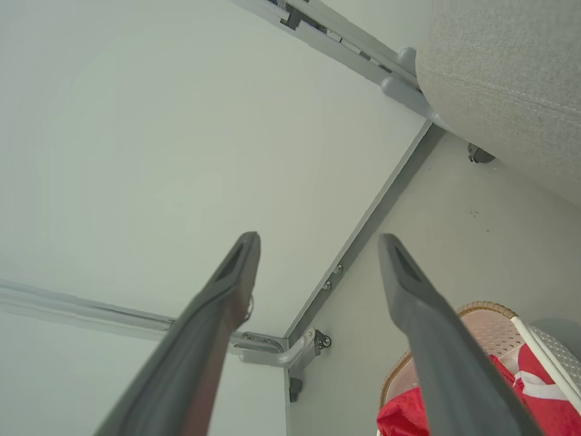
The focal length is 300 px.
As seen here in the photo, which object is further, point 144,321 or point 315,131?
point 144,321

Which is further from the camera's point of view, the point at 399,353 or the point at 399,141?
the point at 399,141

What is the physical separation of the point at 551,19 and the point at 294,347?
3.320 feet

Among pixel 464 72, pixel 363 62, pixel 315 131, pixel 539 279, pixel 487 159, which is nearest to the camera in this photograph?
pixel 464 72

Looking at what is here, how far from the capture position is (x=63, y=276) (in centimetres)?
90.7

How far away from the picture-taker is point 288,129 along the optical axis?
2.396 ft

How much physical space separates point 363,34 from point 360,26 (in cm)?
1.7

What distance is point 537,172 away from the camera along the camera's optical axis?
0.858 feet

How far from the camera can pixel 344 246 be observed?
0.94 meters

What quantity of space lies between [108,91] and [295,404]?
110.7 centimetres

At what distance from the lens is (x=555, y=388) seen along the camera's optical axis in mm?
301

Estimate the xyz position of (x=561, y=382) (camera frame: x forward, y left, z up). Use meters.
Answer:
(0.262, -0.261, -0.159)

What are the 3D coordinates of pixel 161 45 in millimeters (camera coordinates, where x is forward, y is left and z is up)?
(622, 268, 359)

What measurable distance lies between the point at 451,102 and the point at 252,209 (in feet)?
1.96

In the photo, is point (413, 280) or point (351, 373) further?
point (351, 373)

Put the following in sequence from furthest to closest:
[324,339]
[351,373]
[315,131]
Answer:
1. [324,339]
2. [351,373]
3. [315,131]

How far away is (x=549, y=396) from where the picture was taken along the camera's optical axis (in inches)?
11.88

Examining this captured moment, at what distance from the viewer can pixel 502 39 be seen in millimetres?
235

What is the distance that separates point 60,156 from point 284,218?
0.57m

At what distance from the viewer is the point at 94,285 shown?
3.072ft

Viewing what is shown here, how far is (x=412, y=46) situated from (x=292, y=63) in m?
0.27

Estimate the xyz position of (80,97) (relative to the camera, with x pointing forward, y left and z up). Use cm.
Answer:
(65.8, 45.8, 26.2)

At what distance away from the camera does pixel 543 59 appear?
19.6 cm
